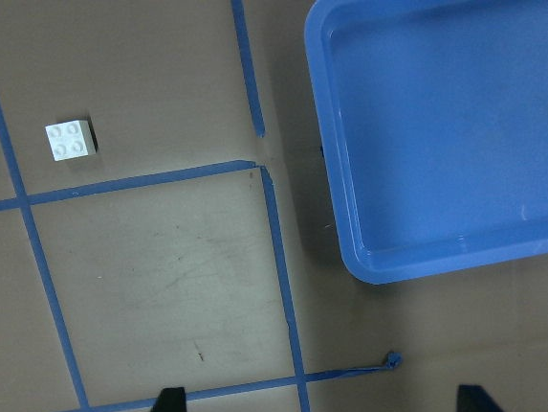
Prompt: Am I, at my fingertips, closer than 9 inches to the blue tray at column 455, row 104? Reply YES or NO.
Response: NO.

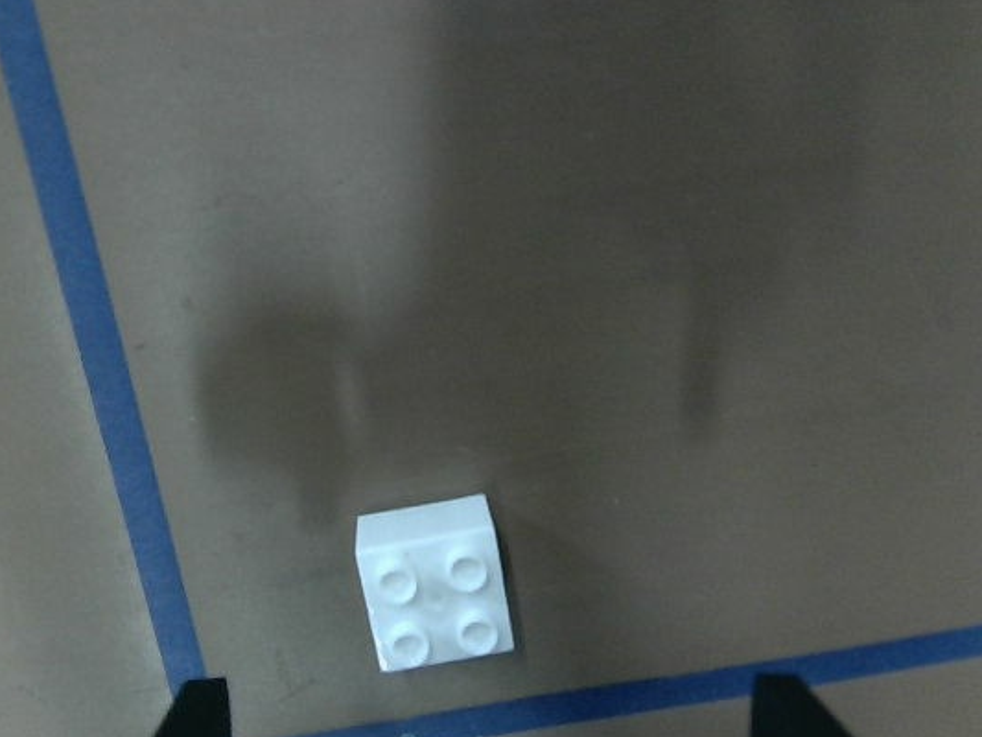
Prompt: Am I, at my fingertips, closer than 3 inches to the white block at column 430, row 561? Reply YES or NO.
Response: YES.

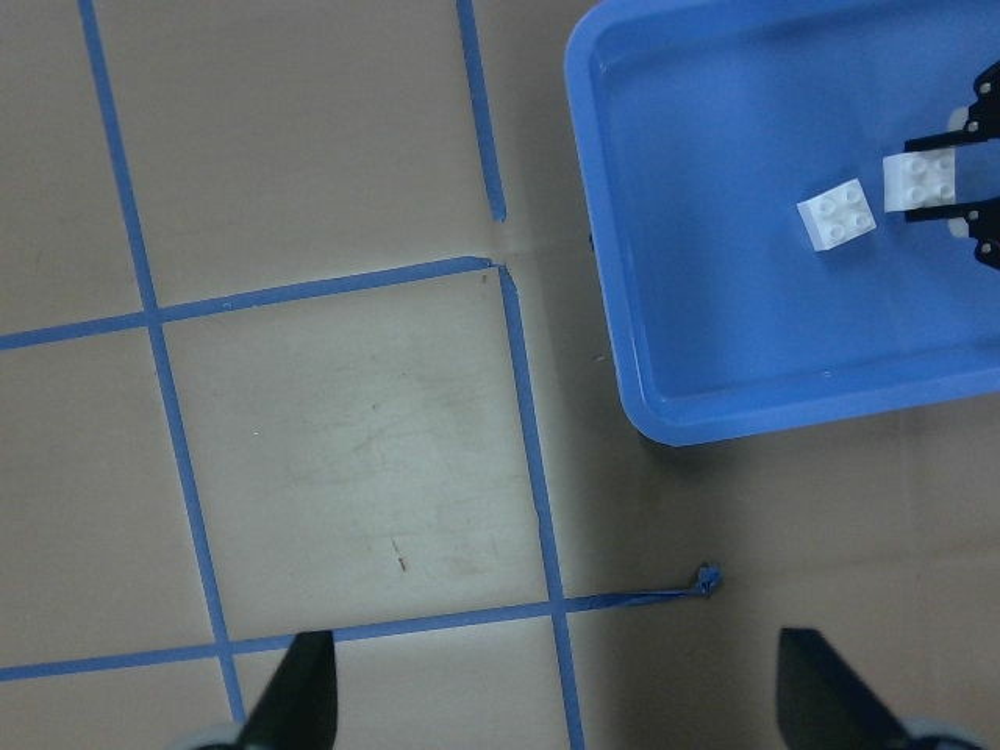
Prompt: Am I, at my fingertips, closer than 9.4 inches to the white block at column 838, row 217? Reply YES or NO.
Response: NO.

